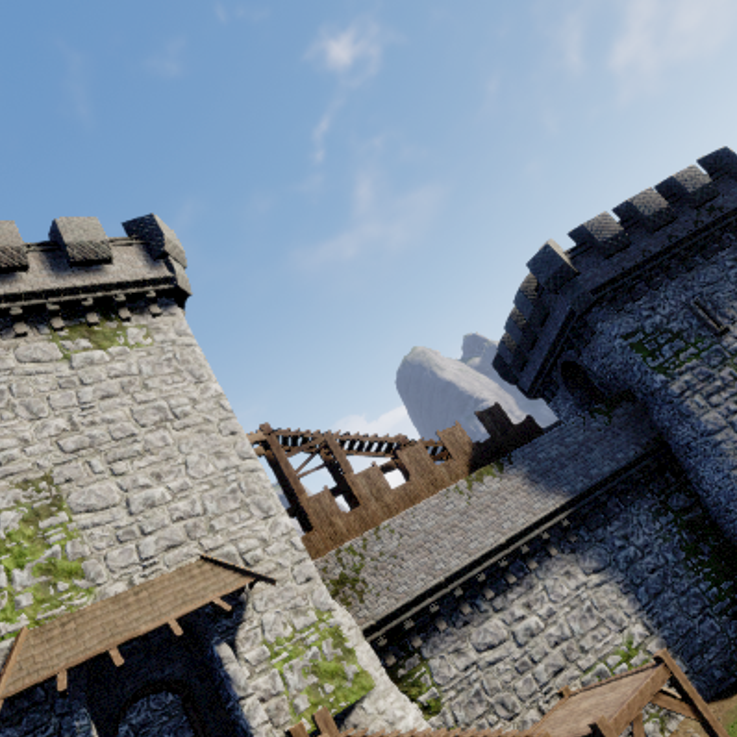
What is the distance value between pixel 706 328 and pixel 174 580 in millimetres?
22126

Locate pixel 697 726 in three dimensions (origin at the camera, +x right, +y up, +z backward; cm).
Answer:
(1017, -1111, -1840)

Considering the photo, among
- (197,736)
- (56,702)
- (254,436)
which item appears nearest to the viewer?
(56,702)

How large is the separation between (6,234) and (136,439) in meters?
7.73

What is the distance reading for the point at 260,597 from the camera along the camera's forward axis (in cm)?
1559

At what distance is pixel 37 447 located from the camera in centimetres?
1565

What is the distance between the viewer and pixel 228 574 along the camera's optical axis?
49.6ft

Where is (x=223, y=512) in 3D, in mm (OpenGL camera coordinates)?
(-4077, -4020, -16613)

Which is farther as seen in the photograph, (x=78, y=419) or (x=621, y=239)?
(x=621, y=239)

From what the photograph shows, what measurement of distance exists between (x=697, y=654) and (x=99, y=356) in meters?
22.0

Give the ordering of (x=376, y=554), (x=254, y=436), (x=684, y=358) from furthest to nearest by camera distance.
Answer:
(x=684, y=358), (x=254, y=436), (x=376, y=554)

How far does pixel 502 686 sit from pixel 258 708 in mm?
8530

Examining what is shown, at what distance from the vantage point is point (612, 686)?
1563 cm

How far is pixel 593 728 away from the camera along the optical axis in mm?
12878

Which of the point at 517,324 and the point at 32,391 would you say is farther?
the point at 517,324

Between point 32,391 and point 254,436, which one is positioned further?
point 254,436

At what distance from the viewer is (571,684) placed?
62.4 ft

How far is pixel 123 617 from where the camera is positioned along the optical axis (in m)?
13.6

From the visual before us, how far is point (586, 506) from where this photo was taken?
22527 mm

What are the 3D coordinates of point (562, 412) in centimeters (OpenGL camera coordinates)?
(1050, -238, -3221)

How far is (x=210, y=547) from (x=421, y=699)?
319 inches

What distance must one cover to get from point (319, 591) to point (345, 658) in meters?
1.81

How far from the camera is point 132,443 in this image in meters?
16.8
